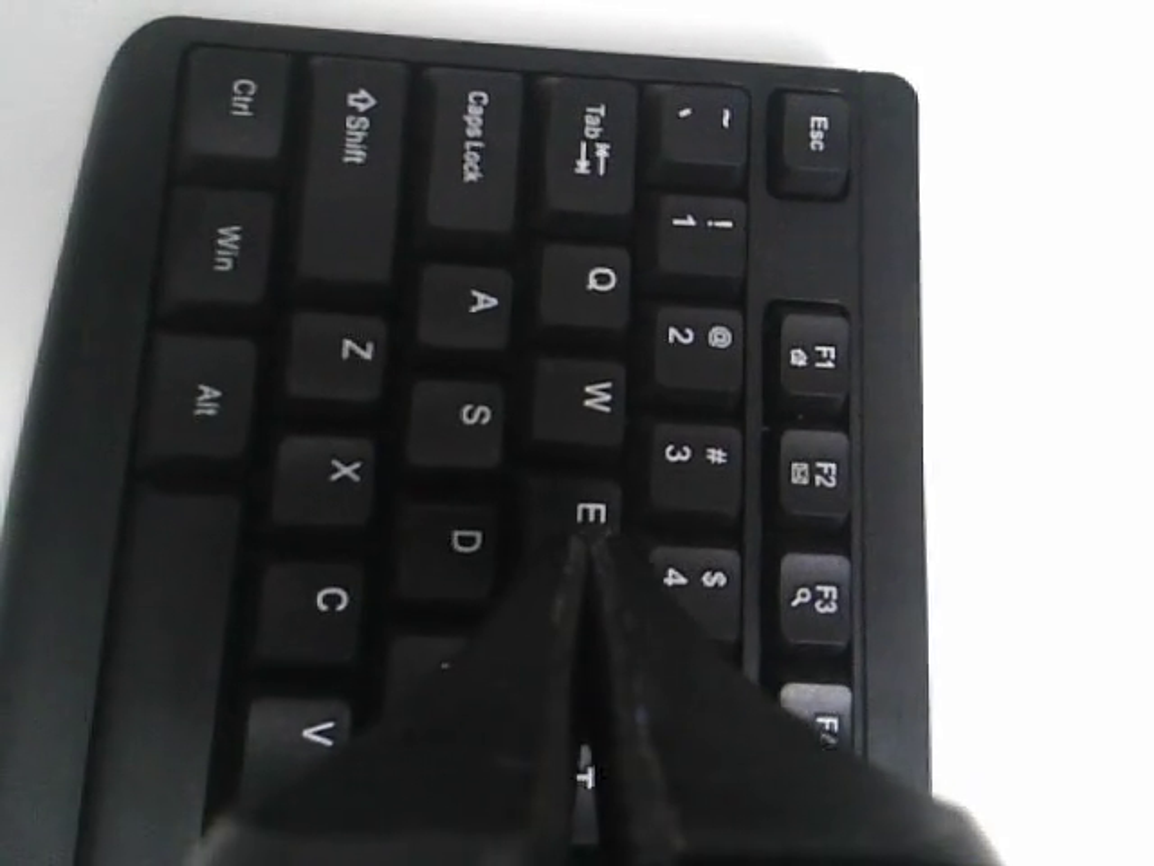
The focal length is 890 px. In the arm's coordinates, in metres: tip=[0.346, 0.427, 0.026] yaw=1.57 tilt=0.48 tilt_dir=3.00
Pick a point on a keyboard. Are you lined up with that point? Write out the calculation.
Keyboard: at (415, 307)
Going straight down, the gripper lands at: (576, 630)
Error right in the image ≈ -0.026 m
Error up in the image ≈ 0.050 m
Image right, in the arm's axes = (cos(yaw), sin(yaw)) = (cos(1.57), sin(1.57)) = (0.001, 1.000)
Image up, in the arm's axes = (-sin(yaw), cos(yaw)) = (-1.000, 0.001)
Move = error right × image right + error up × image up = -0.026 × (0.001, 1.000) + 0.050 × (-1.000, 0.001) = (-0.050, -0.026) m
New position = tip + move = (0.346, 0.427) + (-0.050, -0.026) = (0.296, 0.401) m
Length of the move = √((-0.050)² + (-0.026)²) = 0.056 m
Lined up (within 0.02 m)? 0.056 ≥ 0.02, so no
